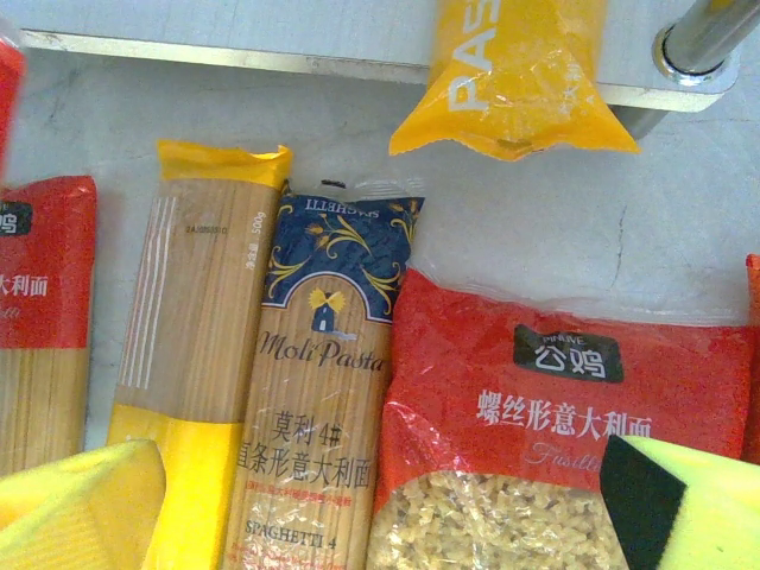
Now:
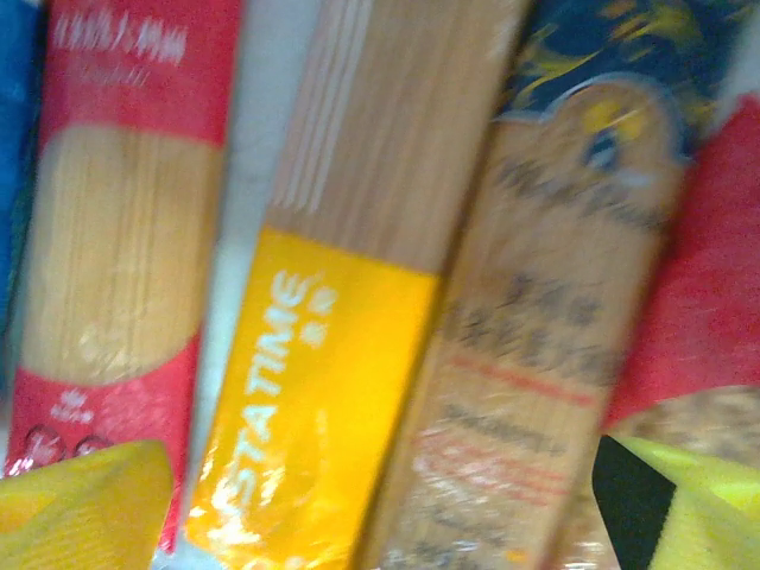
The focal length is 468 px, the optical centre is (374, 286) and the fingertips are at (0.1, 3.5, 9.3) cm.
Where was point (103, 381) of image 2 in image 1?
out of view
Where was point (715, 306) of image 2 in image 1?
[414, 415]
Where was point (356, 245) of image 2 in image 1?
[176, 408]
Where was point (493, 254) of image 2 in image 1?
[264, 401]
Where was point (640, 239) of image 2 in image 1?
[361, 375]
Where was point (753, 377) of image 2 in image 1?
[445, 461]
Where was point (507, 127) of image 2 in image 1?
[264, 311]
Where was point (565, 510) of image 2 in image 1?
out of view
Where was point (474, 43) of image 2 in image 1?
[238, 257]
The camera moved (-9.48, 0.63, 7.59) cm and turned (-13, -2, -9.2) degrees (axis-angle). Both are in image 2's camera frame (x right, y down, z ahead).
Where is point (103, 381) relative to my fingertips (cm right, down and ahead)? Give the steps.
In image 1: out of view, so can't triangulate
Depth ≈ 19.9 cm
Right of the camera = (x − centre x) × depth / focal length = (103 − 374) × 19.9 / 468 = -11.5 cm
Down from the camera = (y − centre y) × depth / focal length = (381 − 286) × 19.9 / 468 = 4.0 cm
Offset = (right, down, depth) − fingertips = (-11.5, 4.0, 19.9) − (0.1, 3.5, 9.3) = (-11.6, 0.5, 10.6) cm
Between the fingers? no
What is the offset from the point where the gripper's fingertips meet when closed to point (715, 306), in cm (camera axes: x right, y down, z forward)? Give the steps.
In image 1: (414, 415)
Lens distortion: small
With the camera's turn undone = (414, 415) rotated by (13, 2, 9.2) degrees = (417, 312)
Parallax in x = 417 − 715 = -298 px
Pixels from centre = 417 − 374 = 43 px
Depth = (focal length × move right − pixels from centre × move ahead) / parallax = (468 × (-9.48) − 43 × 7.59) / (-298) = (-4436.64 − 326.37) / (-298) = -4763.01 / (-298) = 16.0 cm
Right of the camera = (x − centre x) × depth / focal length = (715 − 374) × 16.0 / 468 = 11.7 cm
Down from the camera = (y − centre y) × depth / focal length = (306 − 286) × 16.0 / 468 = 0.7 cm
Offset = (right, down, depth) − fingertips = (11.7, 0.7, 16.0) − (0.1, 3.5, 9.3) = (11.6, -2.8, 6.7) cm
Between the fingers? no
